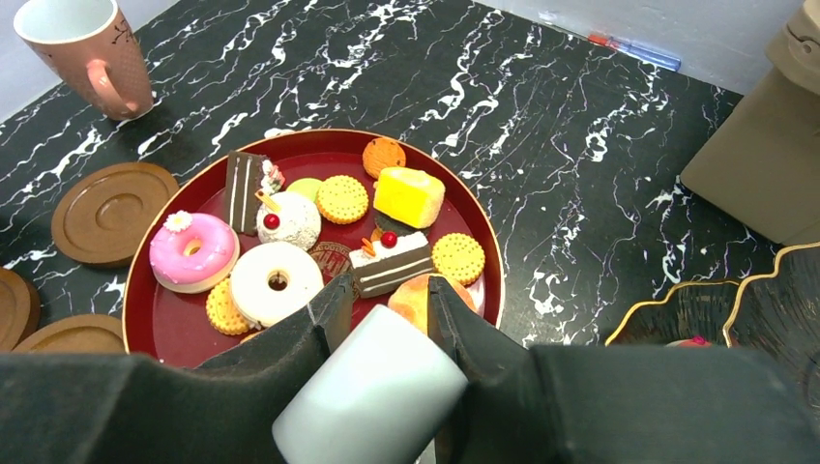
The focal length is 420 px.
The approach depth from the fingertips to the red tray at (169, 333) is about 7 cm.
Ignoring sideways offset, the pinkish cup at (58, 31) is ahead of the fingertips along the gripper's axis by 32 cm.
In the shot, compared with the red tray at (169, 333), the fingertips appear higher.
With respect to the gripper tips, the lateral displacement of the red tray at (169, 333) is 18 cm to the left.
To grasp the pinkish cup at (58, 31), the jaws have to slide left.
